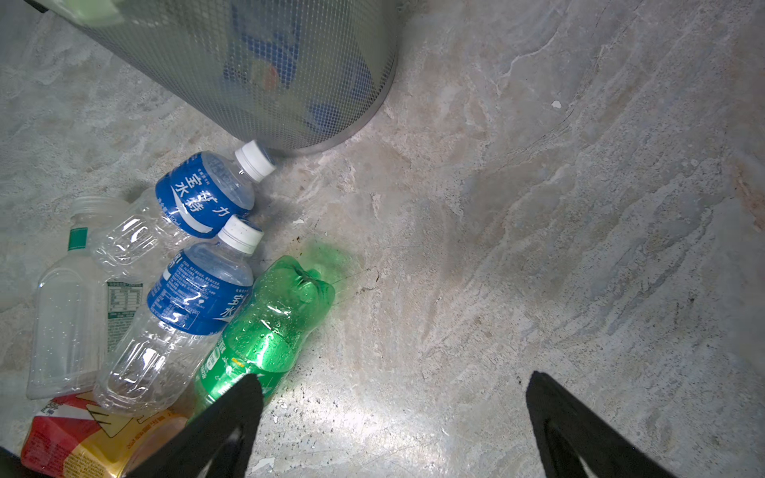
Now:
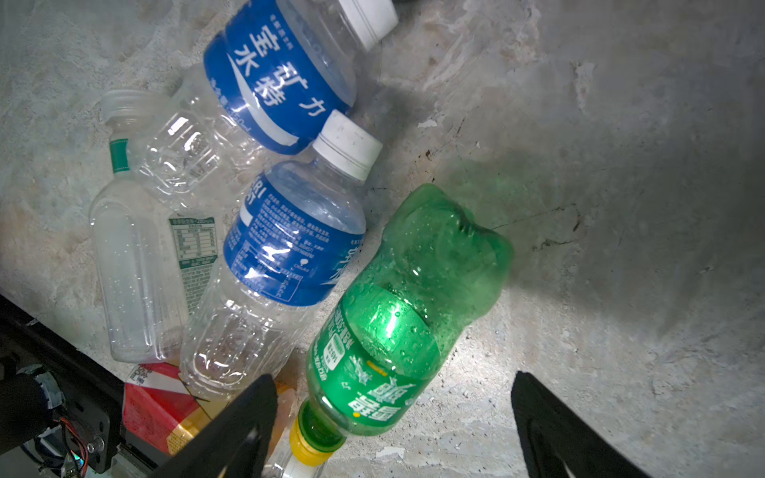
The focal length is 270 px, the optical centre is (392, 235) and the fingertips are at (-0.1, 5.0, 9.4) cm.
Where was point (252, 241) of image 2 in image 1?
[168, 289]
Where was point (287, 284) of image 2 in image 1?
[188, 317]
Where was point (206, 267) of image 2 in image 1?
[129, 319]
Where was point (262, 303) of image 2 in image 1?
[169, 331]
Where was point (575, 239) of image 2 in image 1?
[377, 286]
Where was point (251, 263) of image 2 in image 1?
[165, 303]
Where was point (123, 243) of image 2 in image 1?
[65, 299]
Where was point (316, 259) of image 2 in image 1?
[212, 301]
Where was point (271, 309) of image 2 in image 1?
[175, 336]
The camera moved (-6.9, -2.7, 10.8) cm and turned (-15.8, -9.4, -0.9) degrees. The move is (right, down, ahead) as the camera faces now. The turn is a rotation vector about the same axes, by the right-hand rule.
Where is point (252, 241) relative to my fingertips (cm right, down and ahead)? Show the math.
Same point in image 1: (168, 289)
Lens distortion: small, but non-square pixels can throw off triangulation
Depth ≈ 12.4 cm
Right of the camera = (x − centre x) × depth / focal length = (252 − 392) × 12.4 / 270 = -6.4 cm
Down from the camera = (y − centre y) × depth / focal length = (241 − 235) × 12.4 / 270 = 0.3 cm
Offset = (right, down, depth) − fingertips = (-6.4, 0.3, 12.4) − (-0.1, 5.0, 9.4) = (-6.3, -4.7, 3.0) cm
Would closing now pinch that exact spot? no
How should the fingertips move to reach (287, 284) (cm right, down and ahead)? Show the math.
Same point in image 1: (188, 317)
Lens distortion: small, but non-square pixels can throw off triangulation
Depth ≈ 12.9 cm
Right of the camera = (x − centre x) × depth / focal length = (287 − 392) × 12.9 / 270 = -5.0 cm
Down from the camera = (y − centre y) × depth / focal length = (284 − 235) × 12.9 / 270 = 2.3 cm
Offset = (right, down, depth) − fingertips = (-5.0, 2.3, 12.9) − (-0.1, 5.0, 9.4) = (-4.9, -2.7, 3.5) cm
Would closing now pinch that exact spot? no
